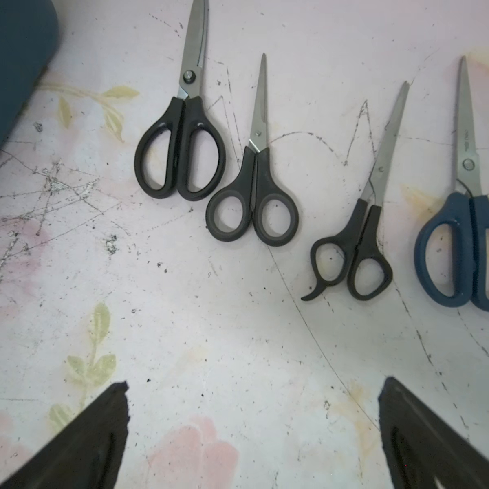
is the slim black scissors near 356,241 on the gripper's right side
yes
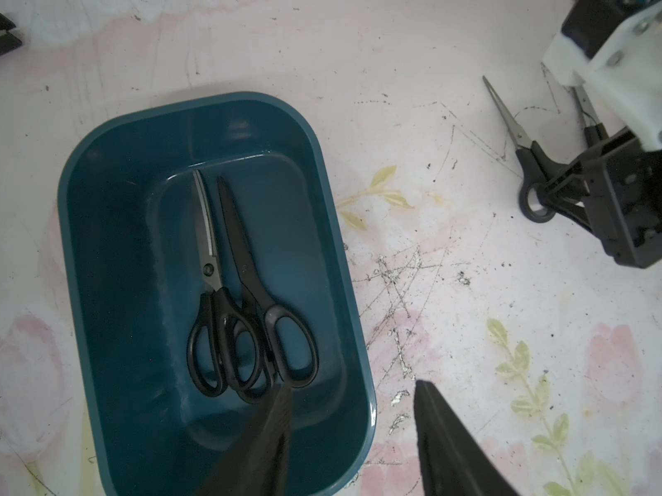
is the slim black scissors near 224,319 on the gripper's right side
no
